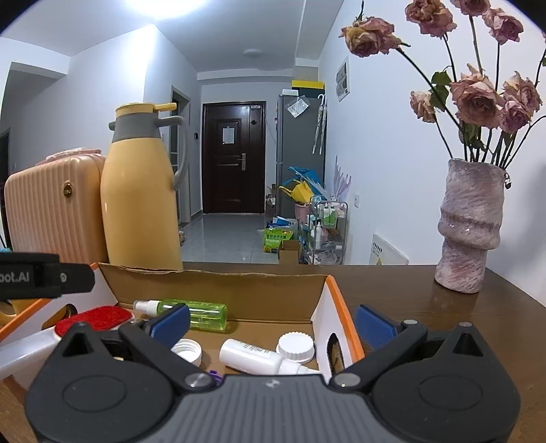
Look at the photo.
> How far does the camera sit from the white nozzle bottle at pixel (253, 355), in cm? No need to be exact. Format: JSON
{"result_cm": 22}
> So how far away from us is the pink vase at pixel (467, 228) in this picture, in cm? No need to be exact. Format: JSON
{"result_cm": 34}
> If I'm looking through this camera, how far away is the spot at pixel (273, 312), in cm? No need to be exact. Format: JSON
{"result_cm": 31}
